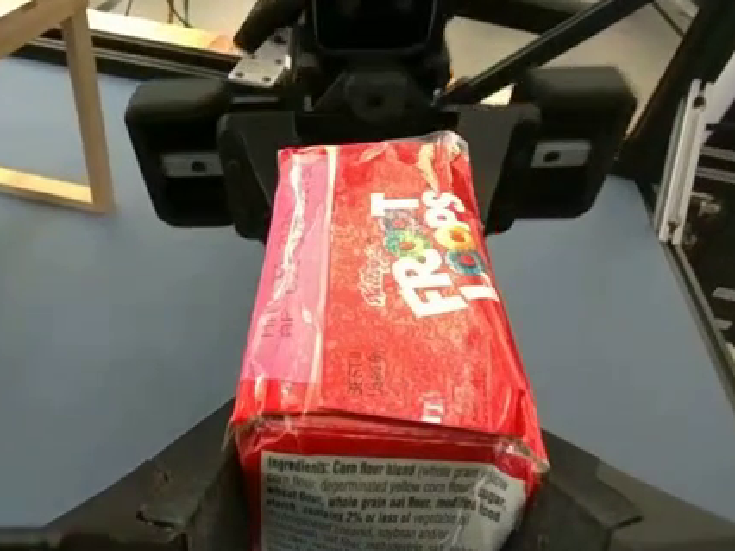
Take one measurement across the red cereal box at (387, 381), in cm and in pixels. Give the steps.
Real span ≈ 3.9 cm
Opposite edges: (237, 402), (521, 364)
Span in the image = √((521 - 237)² + (402 - 364)²) = 287 px
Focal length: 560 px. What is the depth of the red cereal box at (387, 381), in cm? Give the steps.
Distance = focal length · real span / span in the image = 560 · 3.9 / 287 = 7.6 cm
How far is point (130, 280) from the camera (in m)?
0.393
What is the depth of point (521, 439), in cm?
7.1
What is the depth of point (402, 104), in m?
0.198
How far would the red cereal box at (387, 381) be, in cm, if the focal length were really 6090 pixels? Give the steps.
Distance = focal length · real span / span in the image = 6090 · 3.9 / 287 = 82.8 cm
